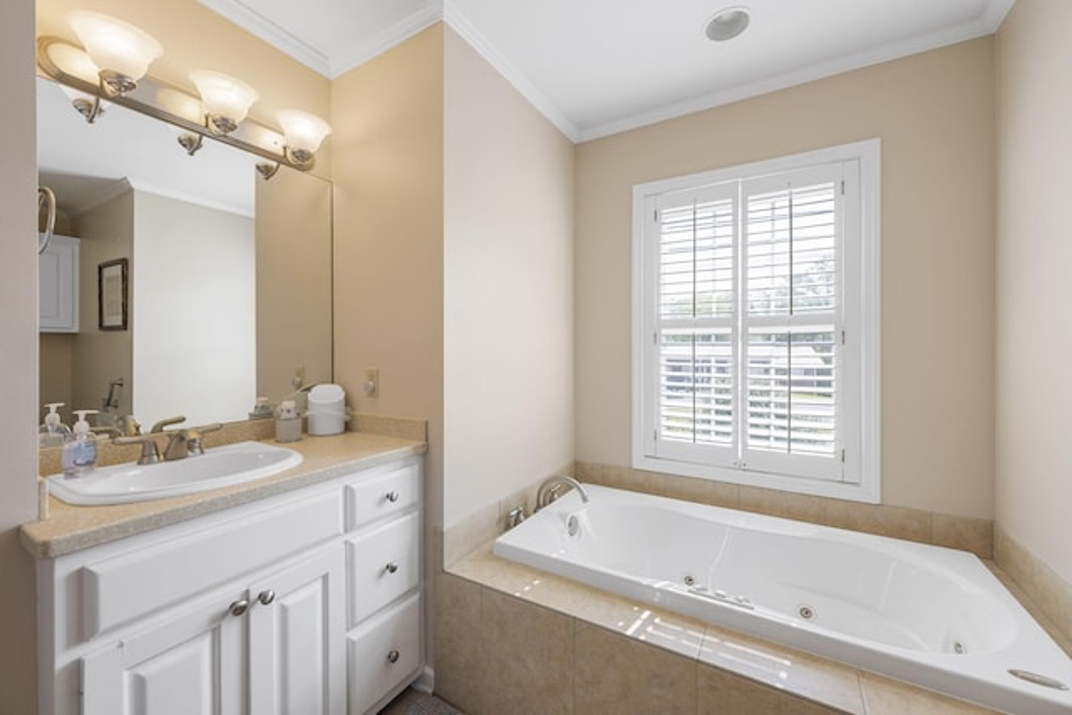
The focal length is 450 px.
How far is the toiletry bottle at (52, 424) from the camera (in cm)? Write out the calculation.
Endpoints: (53, 402), (53, 446)
True size ≈ 12.7 cm
Apparent size = 446 - 402 = 44 px
Depth = focal length × true size / apparent size = 450 × 12.7 / 44 = 129.9 cm
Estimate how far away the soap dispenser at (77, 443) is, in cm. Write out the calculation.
Endpoints: (79, 410), (78, 477)
True size ≈ 18.8 cm
Apparent size = √((79 - 78)² + (477 - 410)²) = 67 px
Depth = focal length × true size / apparent size = 450 × 18.8 / 67 = 126.3 cm
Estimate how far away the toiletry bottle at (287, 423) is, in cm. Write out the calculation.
Endpoints: (288, 399), (288, 442)
True size ≈ 16.8 cm
Apparent size = 442 - 399 = 43 px
Depth = focal length × true size / apparent size = 450 × 16.8 / 43 = 175.8 cm
